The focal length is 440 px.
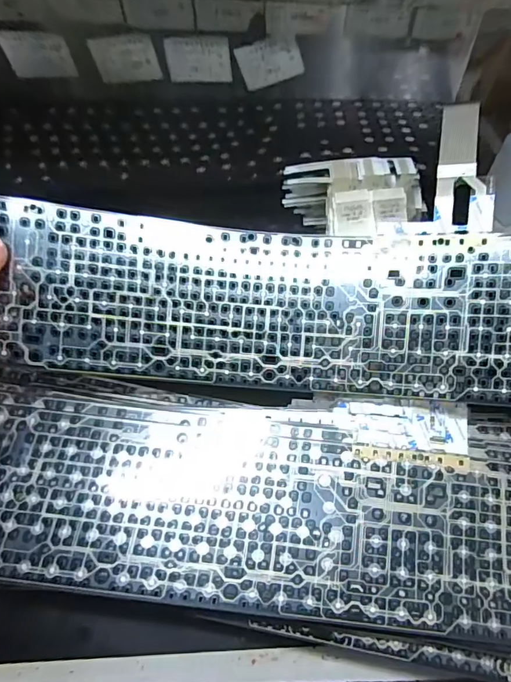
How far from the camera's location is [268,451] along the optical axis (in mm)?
321

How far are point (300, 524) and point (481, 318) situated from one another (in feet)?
0.64

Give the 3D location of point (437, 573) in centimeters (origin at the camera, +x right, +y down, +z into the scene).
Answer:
(12.3, 15.8, 26.8)

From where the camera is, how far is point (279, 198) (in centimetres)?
43.6

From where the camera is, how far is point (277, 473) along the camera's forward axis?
312mm

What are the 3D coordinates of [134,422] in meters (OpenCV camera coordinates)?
(-0.090, 0.065, 0.344)

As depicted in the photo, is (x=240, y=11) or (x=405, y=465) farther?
(x=240, y=11)

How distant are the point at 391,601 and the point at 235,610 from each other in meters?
0.10

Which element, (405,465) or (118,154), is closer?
(405,465)

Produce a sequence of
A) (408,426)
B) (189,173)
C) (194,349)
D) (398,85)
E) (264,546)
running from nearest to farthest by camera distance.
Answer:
(264,546) → (408,426) → (194,349) → (189,173) → (398,85)

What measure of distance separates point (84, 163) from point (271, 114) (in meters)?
0.19

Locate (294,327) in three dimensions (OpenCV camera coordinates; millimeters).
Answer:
(32, -8, 351)

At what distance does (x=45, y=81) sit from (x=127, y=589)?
50.6cm

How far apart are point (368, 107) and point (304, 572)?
457 millimetres

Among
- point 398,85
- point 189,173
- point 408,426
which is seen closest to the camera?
point 408,426

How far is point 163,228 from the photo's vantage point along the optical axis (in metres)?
0.37

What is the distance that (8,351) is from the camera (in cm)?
35.3

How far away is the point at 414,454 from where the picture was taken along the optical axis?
1.004 ft

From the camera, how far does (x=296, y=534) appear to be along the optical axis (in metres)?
0.29

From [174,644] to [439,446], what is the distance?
0.24 m

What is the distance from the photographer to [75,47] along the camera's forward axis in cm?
49.8

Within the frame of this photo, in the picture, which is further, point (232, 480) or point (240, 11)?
point (240, 11)

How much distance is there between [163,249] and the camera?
36.7 centimetres
